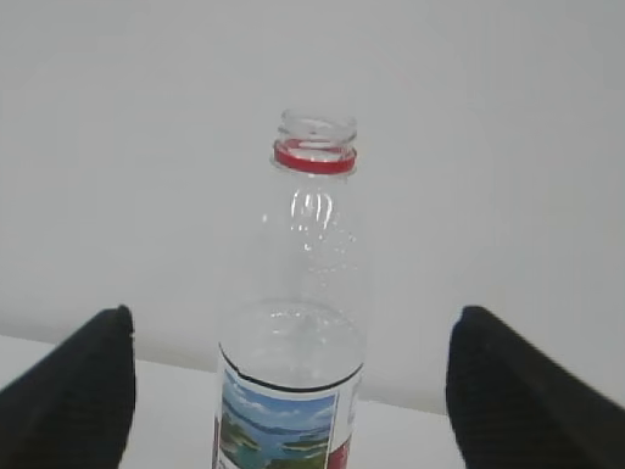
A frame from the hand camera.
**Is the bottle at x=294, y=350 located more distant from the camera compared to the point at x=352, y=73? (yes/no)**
no

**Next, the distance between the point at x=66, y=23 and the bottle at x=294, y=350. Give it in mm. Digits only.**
248

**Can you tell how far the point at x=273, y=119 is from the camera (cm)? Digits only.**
36.2

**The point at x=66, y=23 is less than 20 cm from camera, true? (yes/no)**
no

